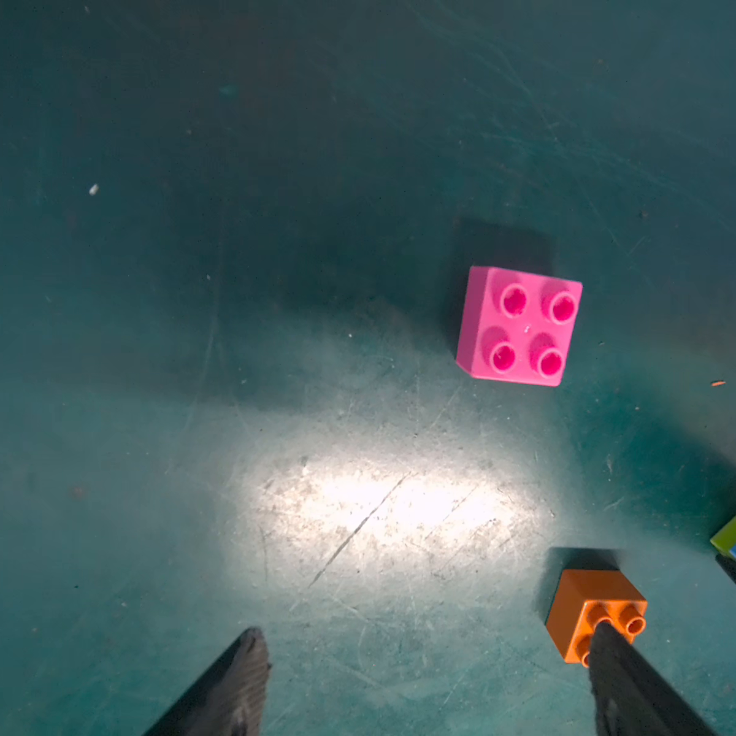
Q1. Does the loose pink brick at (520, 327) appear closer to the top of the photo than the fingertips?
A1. Yes.

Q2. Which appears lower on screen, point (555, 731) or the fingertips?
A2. Point (555, 731) is lower in the photo.

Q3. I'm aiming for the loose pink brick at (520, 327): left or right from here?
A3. I'd say right.

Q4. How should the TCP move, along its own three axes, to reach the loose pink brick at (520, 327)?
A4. You'd move 28 mm right, 44 mm up and 58 mm forward.

